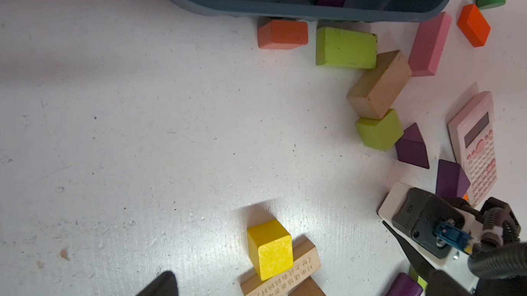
Query: vertically in the picture, does the yellow cube seen at 270,241 go down or up to reach the green block seen at 344,48?
Result: up
Query: In the photo, is the pink calculator further right or further left than the green block seen at 344,48?
Result: right
Query: Horizontally, relative to the yellow cube seen at 270,241, is the pink calculator left or right in the picture?
Result: right
